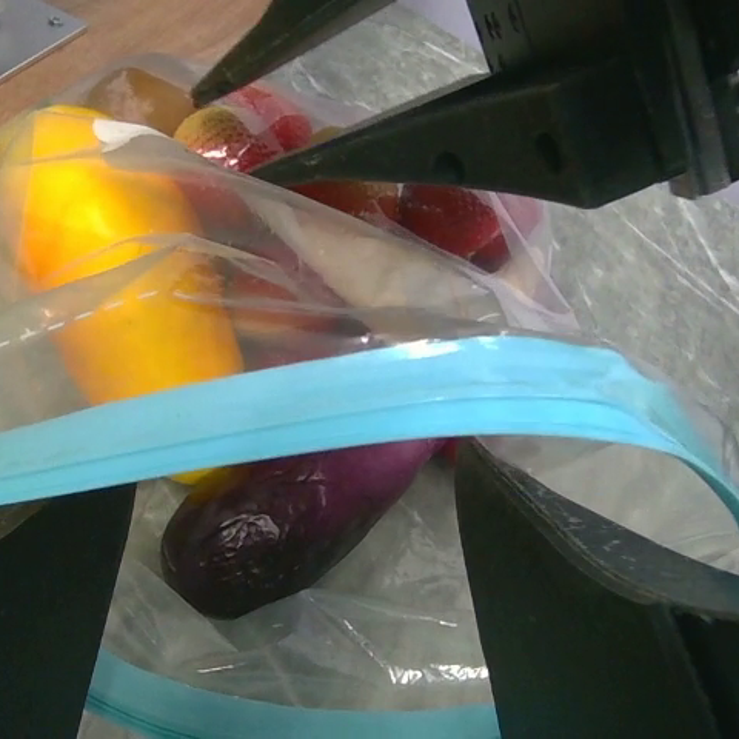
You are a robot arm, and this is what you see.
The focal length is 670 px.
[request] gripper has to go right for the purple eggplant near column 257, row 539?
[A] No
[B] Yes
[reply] A
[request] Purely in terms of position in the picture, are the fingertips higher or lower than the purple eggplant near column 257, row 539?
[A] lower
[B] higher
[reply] B
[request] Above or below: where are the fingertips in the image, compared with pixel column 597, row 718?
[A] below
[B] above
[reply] B
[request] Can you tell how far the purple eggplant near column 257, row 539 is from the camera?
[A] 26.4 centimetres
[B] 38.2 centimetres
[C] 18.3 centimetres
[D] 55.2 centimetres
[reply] C
